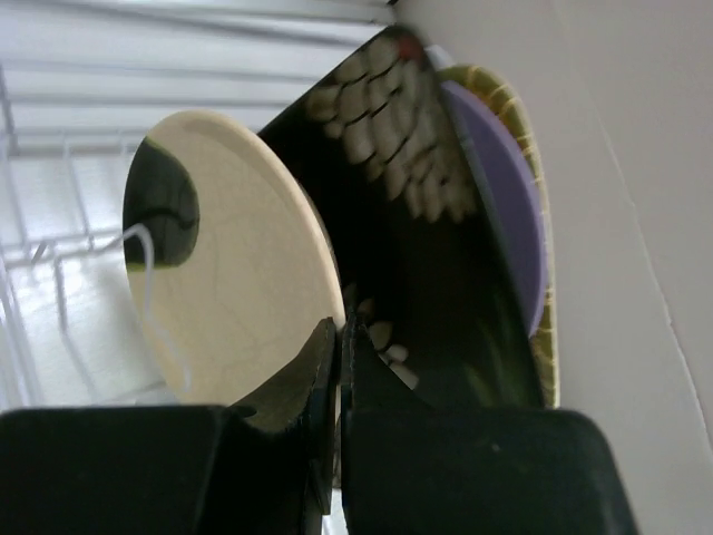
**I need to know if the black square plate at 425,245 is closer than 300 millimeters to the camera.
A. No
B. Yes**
B

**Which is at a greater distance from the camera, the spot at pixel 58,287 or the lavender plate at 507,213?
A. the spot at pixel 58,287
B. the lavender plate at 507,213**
A

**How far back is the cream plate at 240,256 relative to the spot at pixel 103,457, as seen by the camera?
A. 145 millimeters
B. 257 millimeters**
A

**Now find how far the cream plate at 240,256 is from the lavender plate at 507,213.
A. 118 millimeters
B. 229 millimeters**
A

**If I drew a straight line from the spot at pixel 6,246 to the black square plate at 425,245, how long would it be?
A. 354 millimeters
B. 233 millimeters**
B

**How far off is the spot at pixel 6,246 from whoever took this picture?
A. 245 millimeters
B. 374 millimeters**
A

